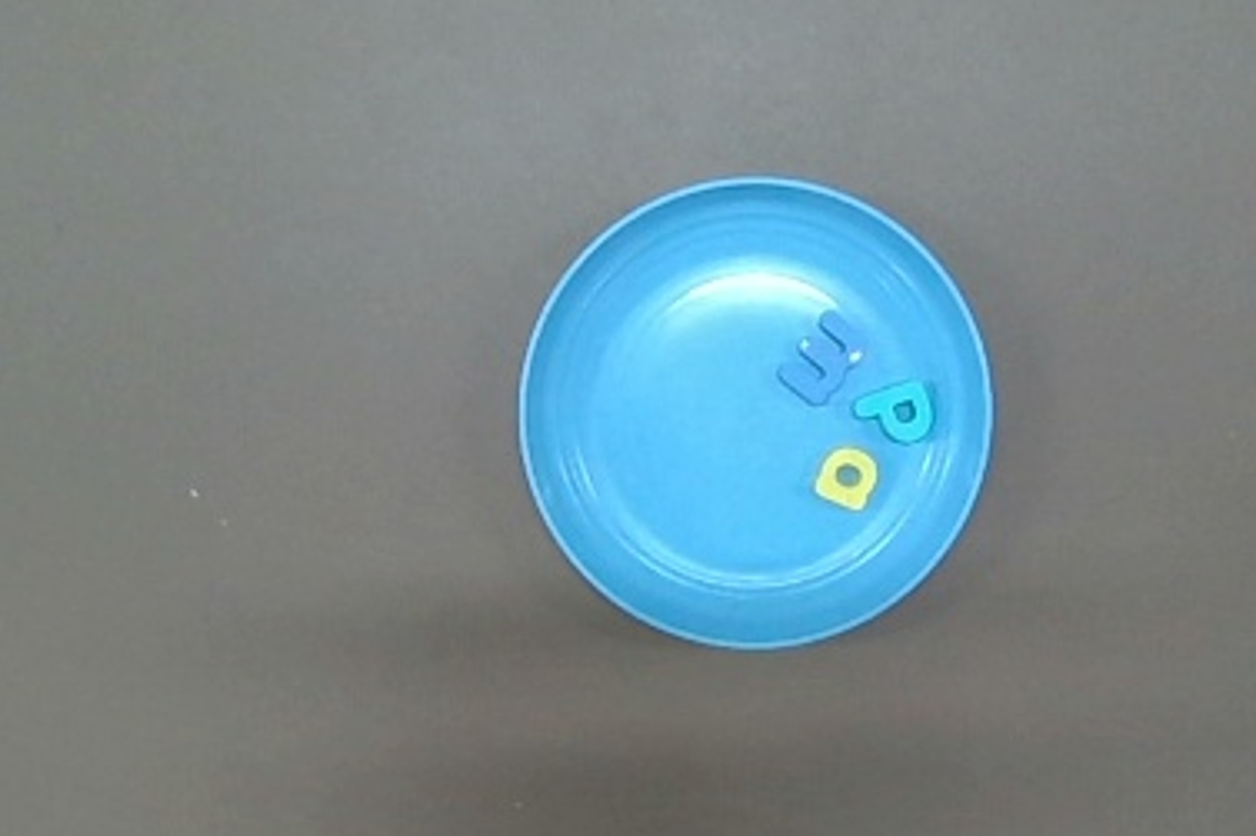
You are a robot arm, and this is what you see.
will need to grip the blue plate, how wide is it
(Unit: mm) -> 197
